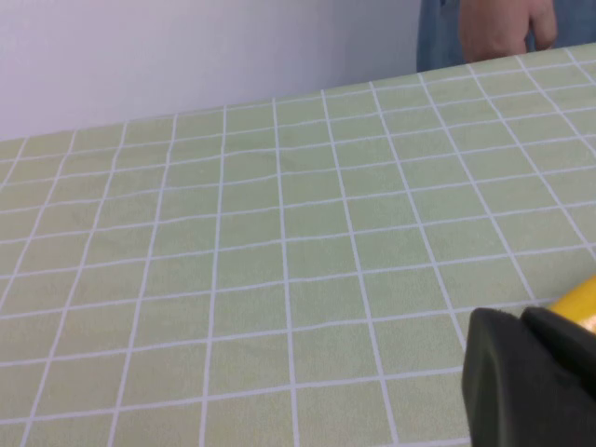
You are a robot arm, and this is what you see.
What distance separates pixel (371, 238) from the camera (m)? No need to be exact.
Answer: 0.40 m
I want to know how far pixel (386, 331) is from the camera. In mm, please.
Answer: 337 mm
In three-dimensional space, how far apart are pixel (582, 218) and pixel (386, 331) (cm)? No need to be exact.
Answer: 15 cm
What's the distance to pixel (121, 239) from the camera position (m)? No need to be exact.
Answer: 0.47 m
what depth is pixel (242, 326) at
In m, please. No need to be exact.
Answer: 0.37 m
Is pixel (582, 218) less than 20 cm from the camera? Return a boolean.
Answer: False
